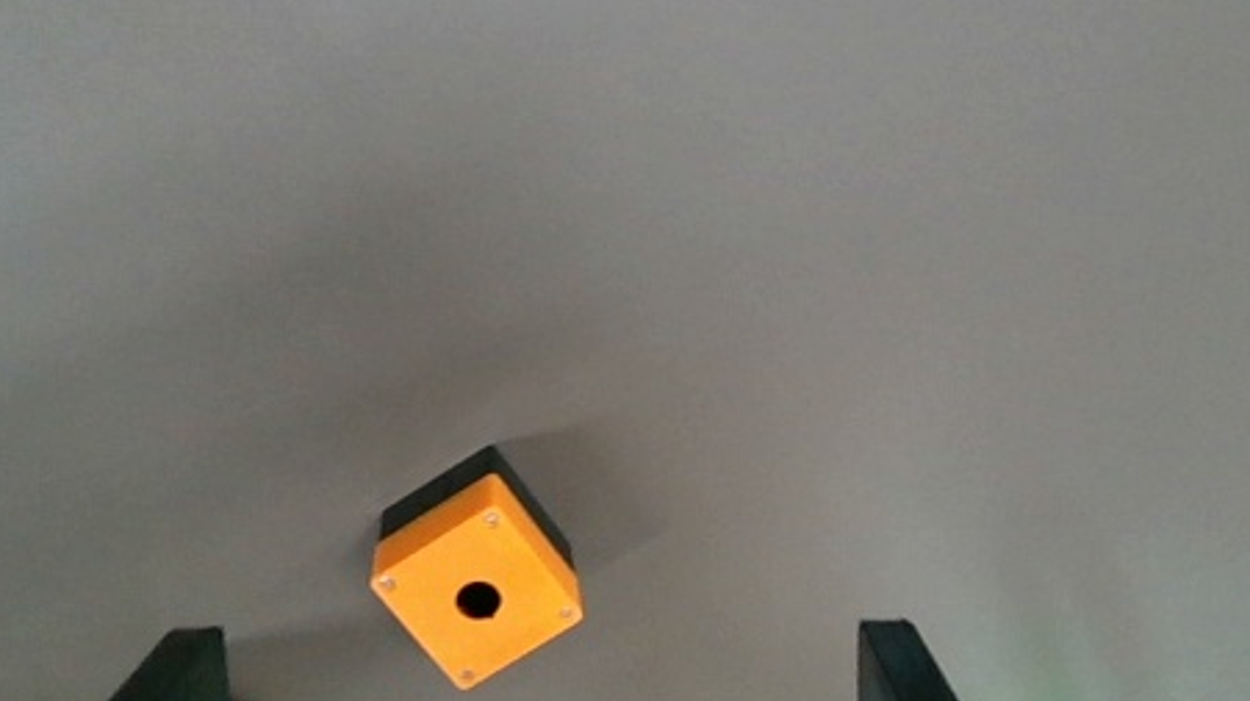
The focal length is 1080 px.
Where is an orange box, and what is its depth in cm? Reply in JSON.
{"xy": [475, 569], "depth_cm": 50.2}
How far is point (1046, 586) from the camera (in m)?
0.622
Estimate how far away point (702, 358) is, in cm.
55.2
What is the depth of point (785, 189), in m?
0.530
